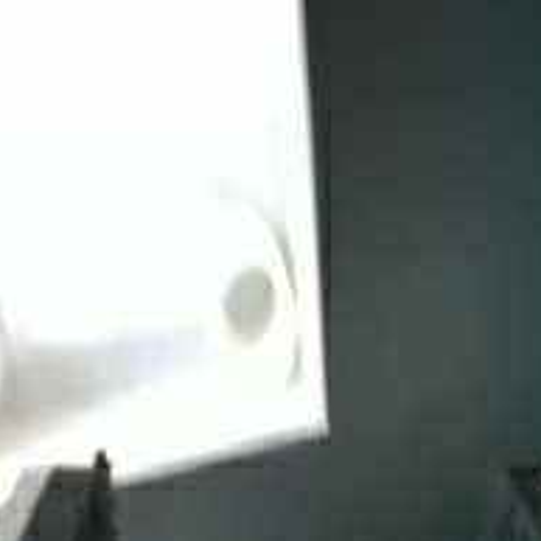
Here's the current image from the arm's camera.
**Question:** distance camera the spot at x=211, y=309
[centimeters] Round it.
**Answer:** About 19 centimeters.

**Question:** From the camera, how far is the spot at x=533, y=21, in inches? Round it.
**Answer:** The spot at x=533, y=21 sits about 7 inches away.

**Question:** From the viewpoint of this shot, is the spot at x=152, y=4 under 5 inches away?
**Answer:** No.

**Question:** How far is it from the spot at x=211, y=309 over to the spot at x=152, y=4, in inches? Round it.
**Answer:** About 3 inches, straight-line.

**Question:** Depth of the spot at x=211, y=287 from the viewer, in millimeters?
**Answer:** Depth: 190 millimeters.

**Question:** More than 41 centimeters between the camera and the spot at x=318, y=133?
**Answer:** No.

